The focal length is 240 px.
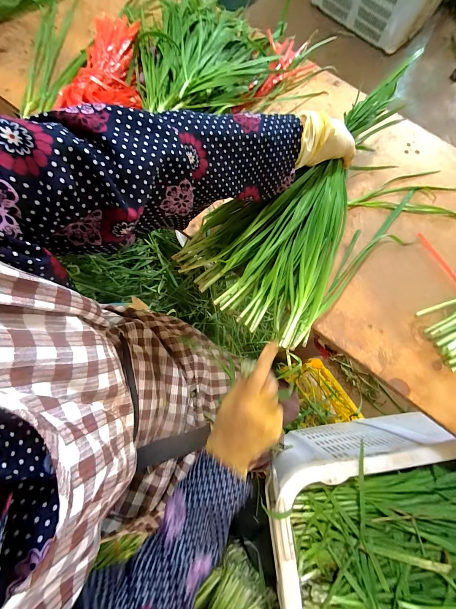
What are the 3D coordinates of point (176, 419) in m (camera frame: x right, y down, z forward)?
(-0.082, 0.182, 0.388)

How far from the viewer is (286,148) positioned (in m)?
0.288

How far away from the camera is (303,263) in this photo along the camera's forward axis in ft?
1.183

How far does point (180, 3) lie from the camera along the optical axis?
1.552ft

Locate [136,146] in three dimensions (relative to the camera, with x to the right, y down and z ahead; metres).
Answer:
(-0.072, -0.124, 0.192)

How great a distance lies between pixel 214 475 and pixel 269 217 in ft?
1.088

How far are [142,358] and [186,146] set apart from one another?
29.0cm

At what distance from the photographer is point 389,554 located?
0.384 meters

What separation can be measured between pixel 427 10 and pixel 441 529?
2.270m

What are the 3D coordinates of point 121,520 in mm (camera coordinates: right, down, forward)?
(-147, 298, 338)

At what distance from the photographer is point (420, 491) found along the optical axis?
40.9 cm

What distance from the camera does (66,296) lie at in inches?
7.35

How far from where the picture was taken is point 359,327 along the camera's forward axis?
386mm

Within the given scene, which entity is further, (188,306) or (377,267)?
(188,306)

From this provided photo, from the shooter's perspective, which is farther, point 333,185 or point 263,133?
point 333,185

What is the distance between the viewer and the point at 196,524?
0.262m

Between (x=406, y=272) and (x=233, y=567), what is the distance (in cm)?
89.9

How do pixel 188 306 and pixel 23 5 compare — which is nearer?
pixel 23 5

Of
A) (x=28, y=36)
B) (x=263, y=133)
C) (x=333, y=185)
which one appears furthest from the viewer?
(x=28, y=36)

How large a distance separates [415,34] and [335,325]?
2185mm

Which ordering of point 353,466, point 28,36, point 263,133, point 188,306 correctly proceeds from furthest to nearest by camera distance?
point 188,306, point 28,36, point 353,466, point 263,133

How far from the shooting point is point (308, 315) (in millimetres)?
352

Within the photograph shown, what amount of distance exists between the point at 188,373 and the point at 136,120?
36.5cm
